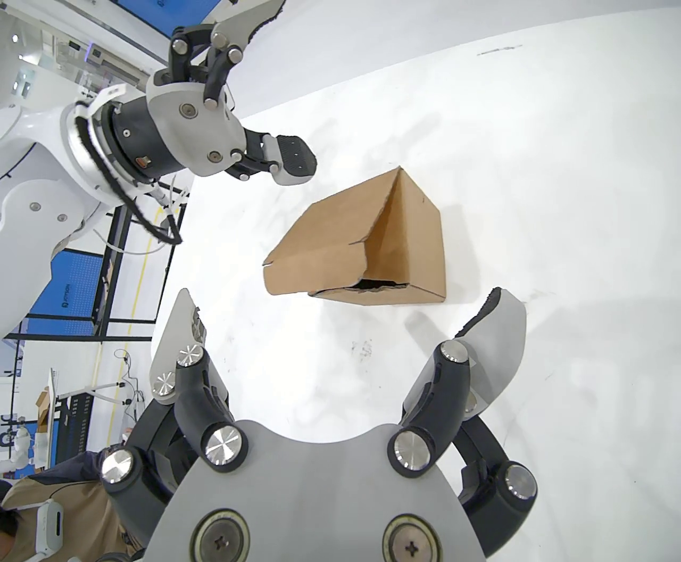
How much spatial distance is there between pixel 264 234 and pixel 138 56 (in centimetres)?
429.5

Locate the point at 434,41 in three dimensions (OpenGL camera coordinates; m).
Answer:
(0.443, 0.907, -0.898)

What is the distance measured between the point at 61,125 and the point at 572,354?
372mm

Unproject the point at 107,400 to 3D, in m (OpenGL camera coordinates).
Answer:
(-1.912, -1.115, -2.277)

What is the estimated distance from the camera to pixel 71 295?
304.6 centimetres

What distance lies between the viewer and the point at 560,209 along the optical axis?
162 mm

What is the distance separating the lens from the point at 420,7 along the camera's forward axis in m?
0.960

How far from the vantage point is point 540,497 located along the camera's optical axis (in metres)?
0.144

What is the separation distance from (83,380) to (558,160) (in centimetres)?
434.4

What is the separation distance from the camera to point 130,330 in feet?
6.987

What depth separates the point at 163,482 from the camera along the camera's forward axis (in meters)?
0.065

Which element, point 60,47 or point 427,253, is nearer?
point 427,253

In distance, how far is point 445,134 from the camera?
8.92 inches

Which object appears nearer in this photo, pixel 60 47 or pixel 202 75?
pixel 202 75

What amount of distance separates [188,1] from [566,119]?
398.0cm

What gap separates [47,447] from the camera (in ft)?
6.121

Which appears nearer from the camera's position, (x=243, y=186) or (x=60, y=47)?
(x=243, y=186)
